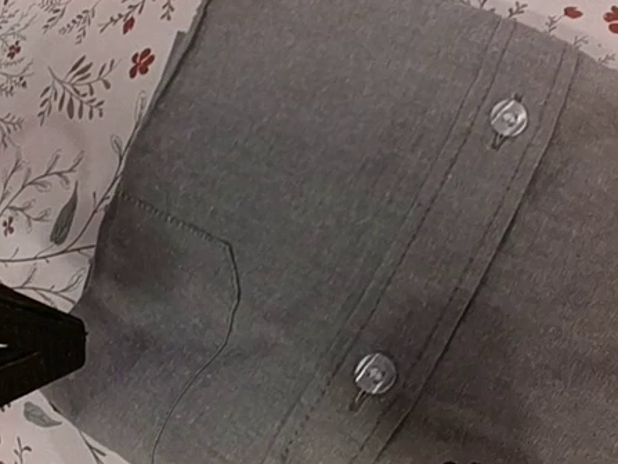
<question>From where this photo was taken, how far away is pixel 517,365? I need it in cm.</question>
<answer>~13 cm</answer>
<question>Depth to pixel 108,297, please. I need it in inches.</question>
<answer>~7 in</answer>
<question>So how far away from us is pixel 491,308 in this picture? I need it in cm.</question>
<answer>~13 cm</answer>
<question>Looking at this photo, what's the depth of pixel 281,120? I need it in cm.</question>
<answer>~16 cm</answer>
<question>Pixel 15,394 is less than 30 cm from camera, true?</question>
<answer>Yes</answer>
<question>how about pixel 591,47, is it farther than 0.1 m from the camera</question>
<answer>Yes</answer>
